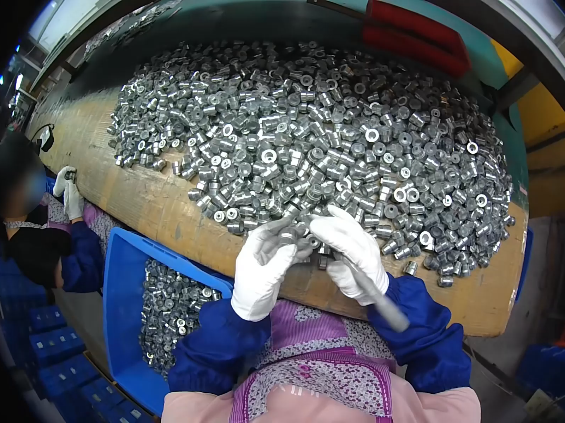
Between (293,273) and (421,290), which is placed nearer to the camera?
(421,290)

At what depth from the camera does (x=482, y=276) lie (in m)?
0.29

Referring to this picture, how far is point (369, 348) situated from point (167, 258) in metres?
0.44

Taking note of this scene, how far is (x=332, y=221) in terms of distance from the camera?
9.72 inches

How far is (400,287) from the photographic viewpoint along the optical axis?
269 mm

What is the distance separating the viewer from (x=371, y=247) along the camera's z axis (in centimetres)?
23.3

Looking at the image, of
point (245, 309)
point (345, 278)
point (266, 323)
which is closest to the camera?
point (345, 278)

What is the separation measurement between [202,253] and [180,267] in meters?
0.06

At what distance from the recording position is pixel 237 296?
0.26 meters

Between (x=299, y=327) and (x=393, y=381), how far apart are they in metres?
0.21

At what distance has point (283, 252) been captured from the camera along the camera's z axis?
9.45 inches

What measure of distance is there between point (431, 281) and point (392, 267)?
87 mm

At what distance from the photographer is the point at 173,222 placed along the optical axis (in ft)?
1.29

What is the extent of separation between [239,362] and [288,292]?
0.16 meters

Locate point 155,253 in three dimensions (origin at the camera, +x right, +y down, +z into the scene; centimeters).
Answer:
(-25.8, 8.3, 37.8)

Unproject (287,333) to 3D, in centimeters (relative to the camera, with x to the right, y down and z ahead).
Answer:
(0.5, 24.0, 37.8)

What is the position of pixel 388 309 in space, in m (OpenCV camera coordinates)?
(0.122, 0.115, 0.213)

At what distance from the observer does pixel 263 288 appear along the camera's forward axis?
0.786ft

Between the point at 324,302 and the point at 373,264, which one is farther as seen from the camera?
the point at 324,302

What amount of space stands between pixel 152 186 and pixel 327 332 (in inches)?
18.60

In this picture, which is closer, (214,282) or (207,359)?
(207,359)

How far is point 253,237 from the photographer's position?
0.26m

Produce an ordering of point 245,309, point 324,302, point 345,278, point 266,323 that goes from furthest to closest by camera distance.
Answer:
1. point 324,302
2. point 266,323
3. point 245,309
4. point 345,278
